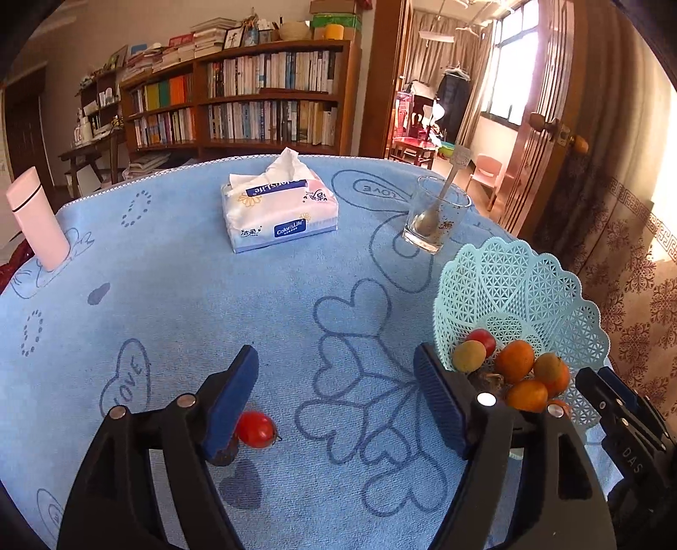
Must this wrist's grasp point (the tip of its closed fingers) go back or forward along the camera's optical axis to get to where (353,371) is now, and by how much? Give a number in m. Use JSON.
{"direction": "forward", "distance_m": 0.062}

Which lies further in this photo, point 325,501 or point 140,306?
point 140,306

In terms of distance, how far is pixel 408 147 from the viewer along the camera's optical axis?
7.998 feet

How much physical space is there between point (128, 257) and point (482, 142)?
4326 millimetres

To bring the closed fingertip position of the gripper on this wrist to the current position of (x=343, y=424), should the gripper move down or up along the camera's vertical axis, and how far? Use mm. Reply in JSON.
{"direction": "down", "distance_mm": 68}

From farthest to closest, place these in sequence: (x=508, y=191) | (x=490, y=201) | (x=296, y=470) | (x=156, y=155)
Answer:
(x=490, y=201), (x=156, y=155), (x=508, y=191), (x=296, y=470)

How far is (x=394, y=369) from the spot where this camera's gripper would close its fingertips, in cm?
8.9

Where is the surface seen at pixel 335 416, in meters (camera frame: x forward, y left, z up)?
(0.167, 0.000, -0.098)

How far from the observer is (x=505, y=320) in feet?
0.744

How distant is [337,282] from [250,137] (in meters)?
1.265

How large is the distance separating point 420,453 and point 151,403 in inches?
8.16

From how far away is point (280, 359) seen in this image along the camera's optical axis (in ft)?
0.637

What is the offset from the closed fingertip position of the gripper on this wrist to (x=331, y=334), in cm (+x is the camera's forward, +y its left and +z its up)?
(8.4, 0.3, -1.1)

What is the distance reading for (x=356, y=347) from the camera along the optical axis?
20.7 centimetres

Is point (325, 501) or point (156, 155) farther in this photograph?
point (156, 155)

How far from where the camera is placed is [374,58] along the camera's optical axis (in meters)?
0.902

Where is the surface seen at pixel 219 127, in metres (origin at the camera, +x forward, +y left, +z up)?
(1.160, 0.639, 0.836)

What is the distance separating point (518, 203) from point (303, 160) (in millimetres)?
783

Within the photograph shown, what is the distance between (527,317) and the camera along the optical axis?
227mm

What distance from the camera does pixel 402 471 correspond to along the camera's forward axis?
14.0cm

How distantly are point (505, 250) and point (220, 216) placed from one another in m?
0.343

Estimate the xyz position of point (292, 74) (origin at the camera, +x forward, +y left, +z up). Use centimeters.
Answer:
(90.8, 19.8, 93.2)

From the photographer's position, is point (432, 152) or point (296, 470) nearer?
point (296, 470)

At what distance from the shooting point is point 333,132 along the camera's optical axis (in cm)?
102.6

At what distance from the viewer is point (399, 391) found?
0.183 m

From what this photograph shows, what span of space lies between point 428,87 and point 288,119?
4.069 metres

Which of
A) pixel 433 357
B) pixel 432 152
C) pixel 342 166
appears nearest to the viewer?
pixel 433 357
